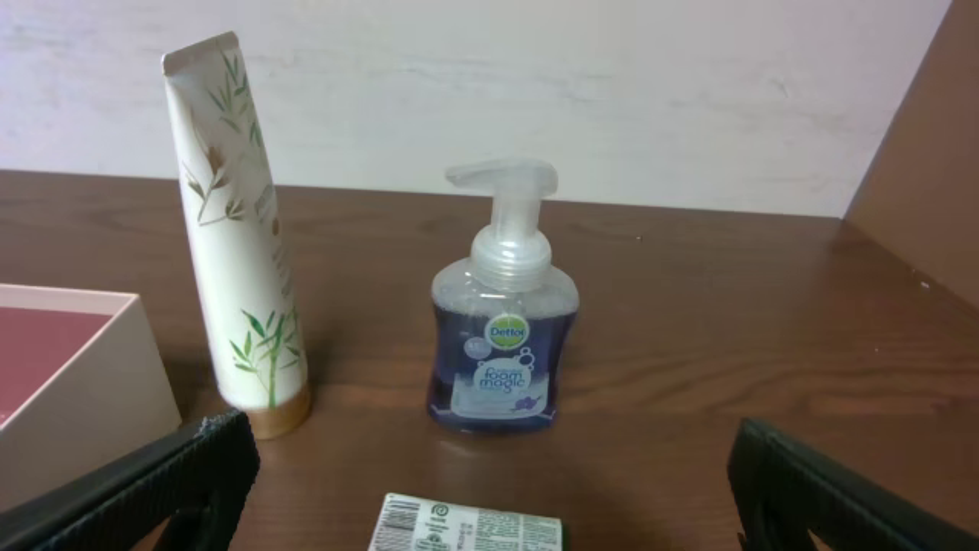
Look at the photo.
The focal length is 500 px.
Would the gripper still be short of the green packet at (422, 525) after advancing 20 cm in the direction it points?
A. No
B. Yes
A. No
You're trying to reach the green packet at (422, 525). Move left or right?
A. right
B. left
B. left
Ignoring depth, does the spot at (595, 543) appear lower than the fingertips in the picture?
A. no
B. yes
B. yes
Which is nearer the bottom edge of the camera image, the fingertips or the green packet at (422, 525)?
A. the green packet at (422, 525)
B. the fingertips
A. the green packet at (422, 525)
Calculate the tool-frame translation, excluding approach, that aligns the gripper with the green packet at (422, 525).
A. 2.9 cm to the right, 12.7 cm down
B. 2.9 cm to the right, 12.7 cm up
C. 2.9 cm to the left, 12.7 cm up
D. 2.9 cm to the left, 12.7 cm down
D. 2.9 cm to the left, 12.7 cm down
